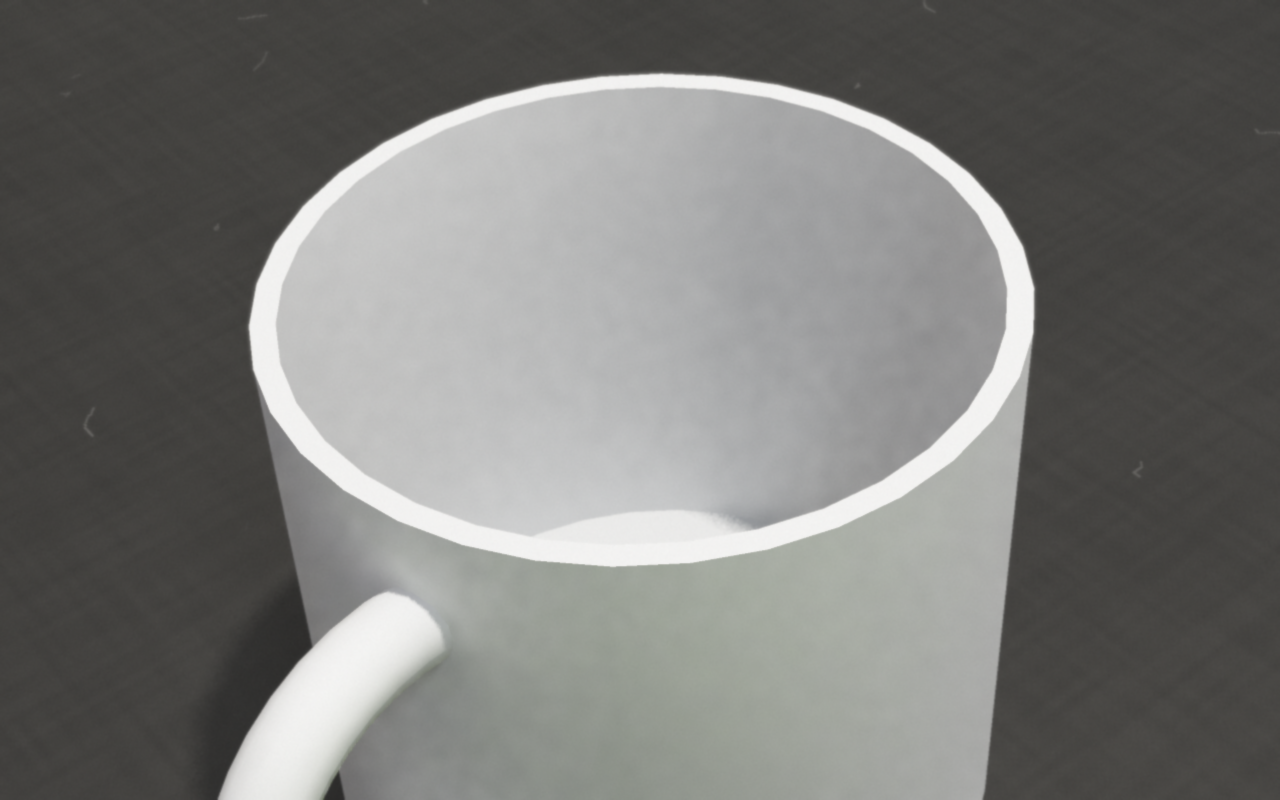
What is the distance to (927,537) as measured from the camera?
0.227m

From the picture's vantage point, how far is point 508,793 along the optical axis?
0.242m

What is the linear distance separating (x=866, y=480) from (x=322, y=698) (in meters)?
0.115

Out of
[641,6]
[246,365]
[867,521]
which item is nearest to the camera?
[867,521]

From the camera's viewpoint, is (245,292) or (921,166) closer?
(921,166)

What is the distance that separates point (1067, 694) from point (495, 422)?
92 mm

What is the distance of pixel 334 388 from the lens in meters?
0.274

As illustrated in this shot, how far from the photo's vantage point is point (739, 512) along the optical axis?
0.328 meters

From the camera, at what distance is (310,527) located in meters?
0.237

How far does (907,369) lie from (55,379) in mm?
160

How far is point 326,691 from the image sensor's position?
8.48 inches

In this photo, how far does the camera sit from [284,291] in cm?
25.1

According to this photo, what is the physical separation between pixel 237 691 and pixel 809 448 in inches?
3.61

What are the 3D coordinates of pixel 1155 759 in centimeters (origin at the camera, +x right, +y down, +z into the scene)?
(7.2, 5.0, 29.5)

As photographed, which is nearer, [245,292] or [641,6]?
[245,292]

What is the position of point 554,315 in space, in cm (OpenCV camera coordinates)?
(-1.2, -1.2, 30.2)

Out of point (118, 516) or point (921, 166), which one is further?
point (118, 516)

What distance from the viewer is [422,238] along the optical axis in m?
0.280

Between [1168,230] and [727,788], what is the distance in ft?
0.614

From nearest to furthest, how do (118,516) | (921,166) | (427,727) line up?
(427,727) < (921,166) < (118,516)

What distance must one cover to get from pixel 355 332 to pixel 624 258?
4.3cm

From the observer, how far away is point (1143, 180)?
39.8cm

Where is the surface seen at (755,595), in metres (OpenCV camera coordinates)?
(0.012, 0.020, 0.218)
